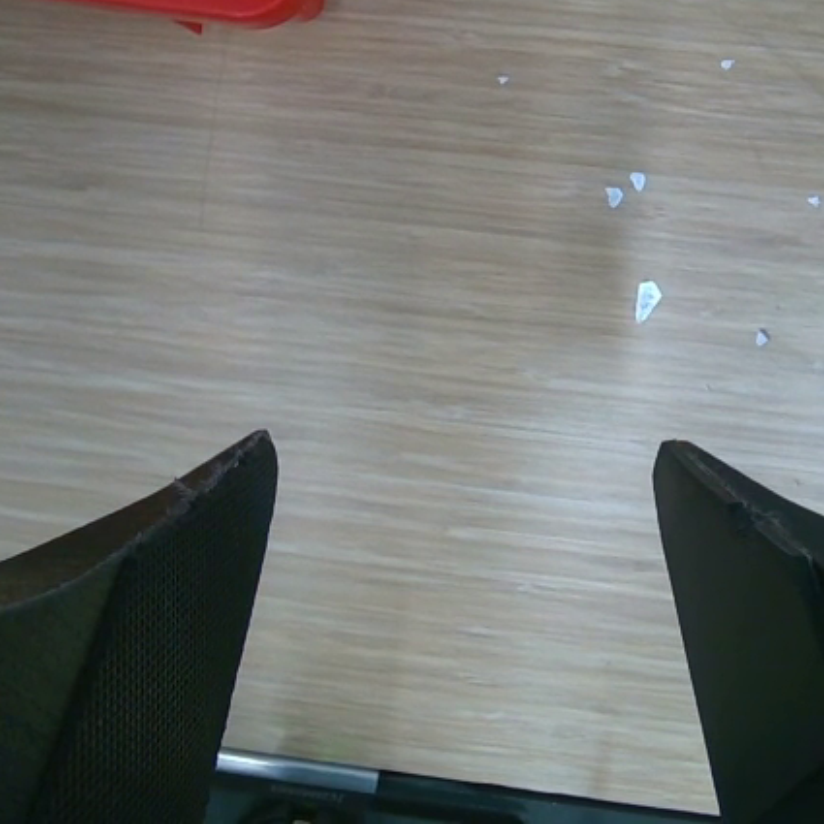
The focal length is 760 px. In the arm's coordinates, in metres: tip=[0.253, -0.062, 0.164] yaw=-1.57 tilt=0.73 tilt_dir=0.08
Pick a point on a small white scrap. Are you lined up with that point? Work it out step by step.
Small white scrap: at (648, 291)
Going straight down, the gripper lands at: (500, 353)
Offset right in the image ≈ 0.057 m
Offset up in the image ≈ 0.025 m
Image right, in the arm's axes = (cos(yaw), sin(yaw)) = (cos(-1.57), sin(-1.57)) = (0.001, -1.000)
Image up, in the arm's axes = (-sin(yaw), cos(yaw)) = (1.000, 0.001)
Move = offset right × image right + offset up × image up = 0.057 × (0.001, -1.000) + 0.025 × (1.000, 0.001) = (0.025, -0.057) m
Target = tip + move = (0.253, -0.062) + (0.025, -0.057) = (0.278, -0.119) m
Length of the move = √(0.025² + (-0.057)²) = 0.062 m
Lined up (within 0.02 m)? 0.062 ≥ 0.02, so no
